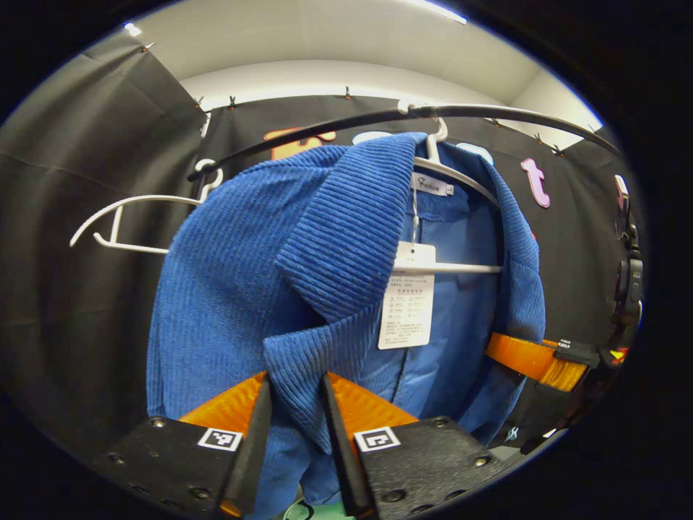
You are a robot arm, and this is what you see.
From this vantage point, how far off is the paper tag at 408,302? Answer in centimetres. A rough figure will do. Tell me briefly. Around 17 cm.
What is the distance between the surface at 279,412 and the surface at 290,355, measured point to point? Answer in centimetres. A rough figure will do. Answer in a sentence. My estimate is 4 cm.
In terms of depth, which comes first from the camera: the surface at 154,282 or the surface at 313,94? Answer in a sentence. That's the surface at 154,282.
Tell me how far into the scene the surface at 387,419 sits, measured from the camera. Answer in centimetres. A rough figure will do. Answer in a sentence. I'd say 7 cm.
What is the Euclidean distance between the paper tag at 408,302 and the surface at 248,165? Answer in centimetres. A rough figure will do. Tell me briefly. Approximately 86 cm.
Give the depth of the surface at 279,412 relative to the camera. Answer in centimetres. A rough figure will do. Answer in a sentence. It's about 10 cm away.
